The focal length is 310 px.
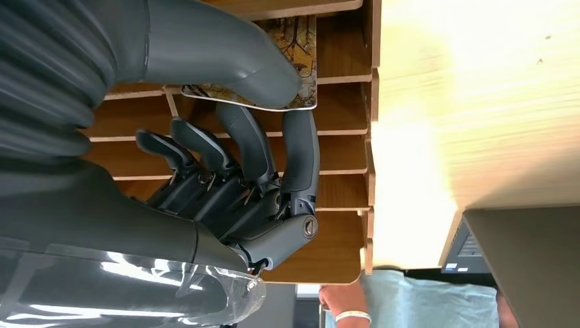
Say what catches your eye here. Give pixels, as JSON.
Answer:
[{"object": "patterned room key card", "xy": [304, 59]}]

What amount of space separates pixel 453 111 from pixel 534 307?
18.7 cm

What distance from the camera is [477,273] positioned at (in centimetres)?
58.2

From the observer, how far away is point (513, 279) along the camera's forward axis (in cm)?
29.5

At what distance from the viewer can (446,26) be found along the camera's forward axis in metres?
0.197

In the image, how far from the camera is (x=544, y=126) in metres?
0.264

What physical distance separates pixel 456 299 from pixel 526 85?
0.492 metres

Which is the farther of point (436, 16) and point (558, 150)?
point (558, 150)

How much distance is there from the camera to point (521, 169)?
12.47 inches

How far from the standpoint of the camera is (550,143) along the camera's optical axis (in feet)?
0.928

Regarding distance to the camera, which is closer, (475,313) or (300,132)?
(300,132)

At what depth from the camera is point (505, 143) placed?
0.934ft

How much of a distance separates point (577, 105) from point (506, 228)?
169 mm

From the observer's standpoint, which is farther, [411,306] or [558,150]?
[411,306]

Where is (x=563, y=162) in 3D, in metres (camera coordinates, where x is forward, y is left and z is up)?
(0.304, -0.275, 0.001)

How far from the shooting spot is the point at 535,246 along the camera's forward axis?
326 millimetres

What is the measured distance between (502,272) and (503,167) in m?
0.106

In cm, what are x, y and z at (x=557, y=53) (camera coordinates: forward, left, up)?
(20.7, -18.3, 7.5)
